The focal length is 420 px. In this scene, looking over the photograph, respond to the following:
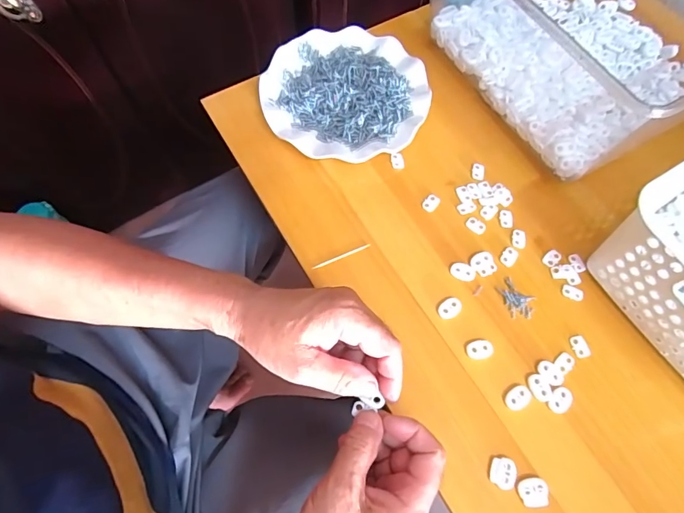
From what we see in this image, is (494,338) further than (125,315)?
Yes

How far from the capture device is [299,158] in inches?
17.85

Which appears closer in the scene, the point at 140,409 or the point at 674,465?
the point at 674,465

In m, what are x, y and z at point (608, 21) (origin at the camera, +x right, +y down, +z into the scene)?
(0.335, -0.296, 0.532)

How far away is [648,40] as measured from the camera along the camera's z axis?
1.698ft

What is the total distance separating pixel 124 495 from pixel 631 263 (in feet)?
1.419

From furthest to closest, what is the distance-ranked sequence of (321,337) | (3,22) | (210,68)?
1. (210,68)
2. (3,22)
3. (321,337)

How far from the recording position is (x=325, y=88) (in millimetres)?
470

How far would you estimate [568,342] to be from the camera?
1.249ft

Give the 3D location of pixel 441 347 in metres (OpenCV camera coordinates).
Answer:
(0.089, 0.081, 0.376)

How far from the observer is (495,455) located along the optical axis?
343 mm

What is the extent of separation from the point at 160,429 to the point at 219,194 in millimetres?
287

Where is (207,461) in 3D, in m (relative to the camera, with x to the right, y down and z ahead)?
(-0.137, 0.208, 0.429)

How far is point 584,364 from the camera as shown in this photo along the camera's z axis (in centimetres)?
37.5

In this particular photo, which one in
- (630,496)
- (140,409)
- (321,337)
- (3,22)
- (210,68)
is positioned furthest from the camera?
(210,68)

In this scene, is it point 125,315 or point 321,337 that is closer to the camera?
point 321,337

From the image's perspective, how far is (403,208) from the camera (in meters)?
0.436

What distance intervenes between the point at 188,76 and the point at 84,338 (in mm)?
488

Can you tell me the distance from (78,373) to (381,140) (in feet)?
1.236

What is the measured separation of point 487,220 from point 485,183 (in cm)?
4.3

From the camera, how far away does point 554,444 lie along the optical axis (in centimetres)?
34.6

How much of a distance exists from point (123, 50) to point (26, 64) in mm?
134

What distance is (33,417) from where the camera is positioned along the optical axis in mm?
318
